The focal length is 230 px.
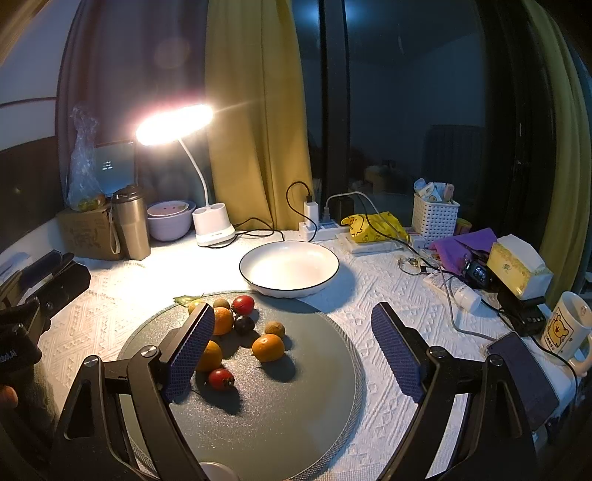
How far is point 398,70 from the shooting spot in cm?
47.6

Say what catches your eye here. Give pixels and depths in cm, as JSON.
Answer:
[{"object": "desk lamp", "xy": [174, 124], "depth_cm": 35.5}, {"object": "white bowl", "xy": [290, 268], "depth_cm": 42.8}, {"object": "round grey mat", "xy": [296, 388], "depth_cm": 20.7}]

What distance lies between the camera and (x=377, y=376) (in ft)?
0.704

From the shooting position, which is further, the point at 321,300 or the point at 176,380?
the point at 321,300

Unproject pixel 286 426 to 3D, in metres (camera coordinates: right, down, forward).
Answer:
(-0.007, 0.176, 0.165)

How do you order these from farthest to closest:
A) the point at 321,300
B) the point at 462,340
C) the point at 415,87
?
the point at 415,87 → the point at 321,300 → the point at 462,340

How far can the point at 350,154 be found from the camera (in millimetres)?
584

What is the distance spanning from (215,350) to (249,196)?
0.426 meters

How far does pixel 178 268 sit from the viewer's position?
0.430 m

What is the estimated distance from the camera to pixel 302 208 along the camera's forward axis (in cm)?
57.7

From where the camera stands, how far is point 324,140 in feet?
1.845

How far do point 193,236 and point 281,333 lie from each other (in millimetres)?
418

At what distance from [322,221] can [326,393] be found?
0.441 meters

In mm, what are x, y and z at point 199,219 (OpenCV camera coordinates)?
(-235, -57, 540)

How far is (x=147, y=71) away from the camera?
0.407 m

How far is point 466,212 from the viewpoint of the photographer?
0.718m

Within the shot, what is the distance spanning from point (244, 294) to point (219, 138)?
0.372m

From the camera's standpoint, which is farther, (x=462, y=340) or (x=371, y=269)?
(x=371, y=269)
